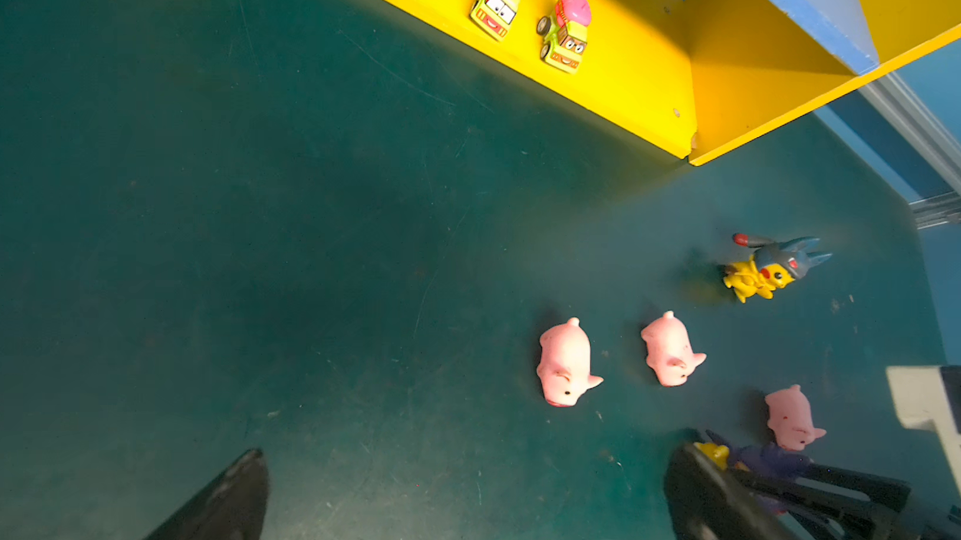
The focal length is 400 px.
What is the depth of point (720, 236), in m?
0.38
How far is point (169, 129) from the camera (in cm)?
19.2
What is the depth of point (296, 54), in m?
0.23
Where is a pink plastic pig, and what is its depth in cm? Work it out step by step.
Location: (564, 365)
Endpoints: (537, 374), (589, 355)
Apparent size = sqrt((589 - 537)**2 + (374 - 355)**2) = 55 px
True size ~ 3.3 cm
Depth = focal length * true size / apparent size = 400 * 3.3 / 55 = 24.0 cm
